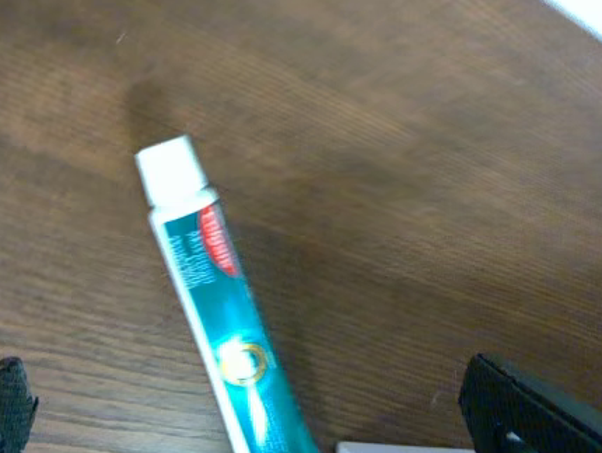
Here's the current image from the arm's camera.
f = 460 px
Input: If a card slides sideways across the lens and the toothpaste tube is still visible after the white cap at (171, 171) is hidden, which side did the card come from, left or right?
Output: left
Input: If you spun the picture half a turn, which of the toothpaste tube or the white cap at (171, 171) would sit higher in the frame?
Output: the toothpaste tube
